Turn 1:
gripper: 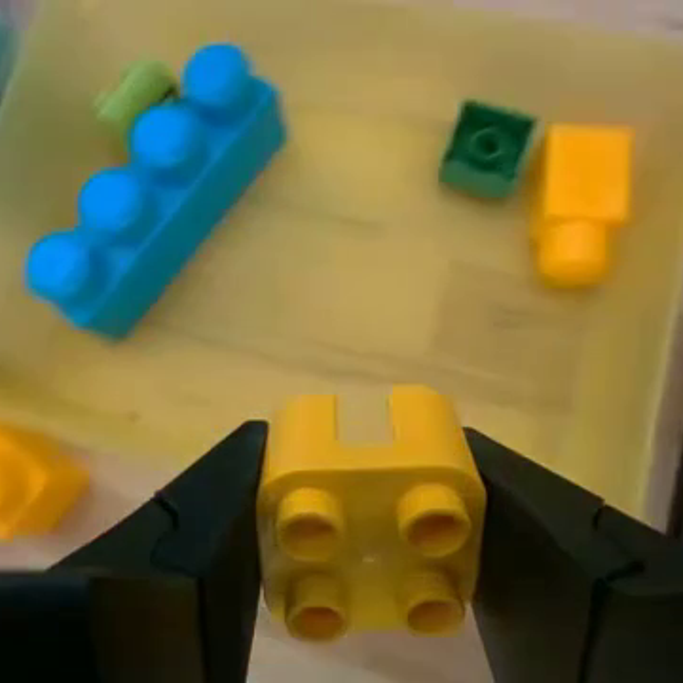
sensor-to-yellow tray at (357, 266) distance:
28 centimeters
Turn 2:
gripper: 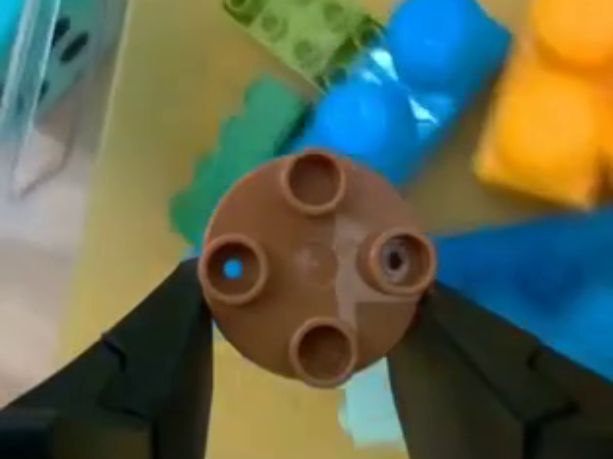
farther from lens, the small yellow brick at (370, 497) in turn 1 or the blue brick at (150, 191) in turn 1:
the blue brick
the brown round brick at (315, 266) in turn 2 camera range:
9 centimeters
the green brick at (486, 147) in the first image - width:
3 centimeters
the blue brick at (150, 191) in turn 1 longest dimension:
12 centimeters
